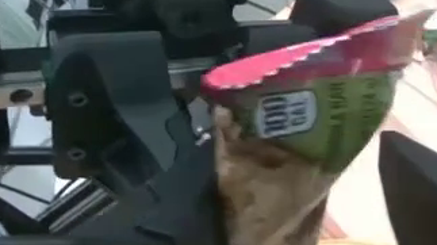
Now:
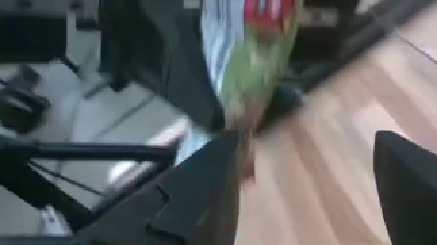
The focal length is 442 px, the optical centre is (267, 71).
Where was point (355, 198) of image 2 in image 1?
hidden
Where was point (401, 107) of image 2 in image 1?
hidden
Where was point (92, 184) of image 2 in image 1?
[36, 192]
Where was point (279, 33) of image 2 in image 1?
moved
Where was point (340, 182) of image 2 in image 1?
hidden
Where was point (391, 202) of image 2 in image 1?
on the gripper
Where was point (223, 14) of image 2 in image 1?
moved
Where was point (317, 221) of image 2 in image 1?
hidden
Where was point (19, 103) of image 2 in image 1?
out of view
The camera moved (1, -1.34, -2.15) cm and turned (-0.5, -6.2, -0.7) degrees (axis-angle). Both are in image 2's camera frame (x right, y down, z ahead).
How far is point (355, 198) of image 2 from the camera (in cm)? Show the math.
In image 1: hidden, so can't triangulate
Depth ≈ 50.3 cm
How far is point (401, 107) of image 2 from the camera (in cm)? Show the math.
In image 1: hidden, so can't triangulate
Depth ≈ 56.3 cm
